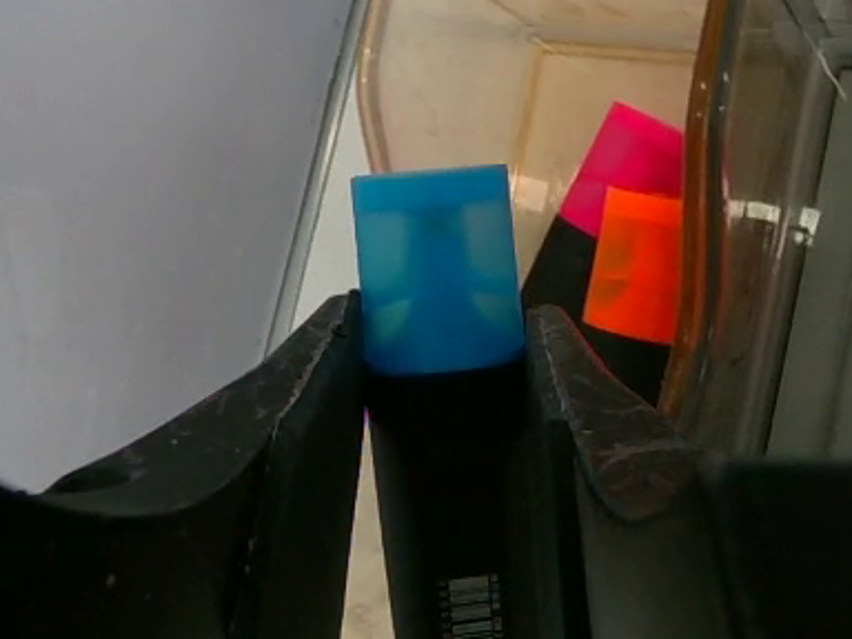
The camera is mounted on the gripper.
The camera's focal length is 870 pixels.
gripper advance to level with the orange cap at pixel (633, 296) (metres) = 0.034
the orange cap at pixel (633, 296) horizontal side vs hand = right
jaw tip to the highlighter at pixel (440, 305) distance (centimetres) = 1.7
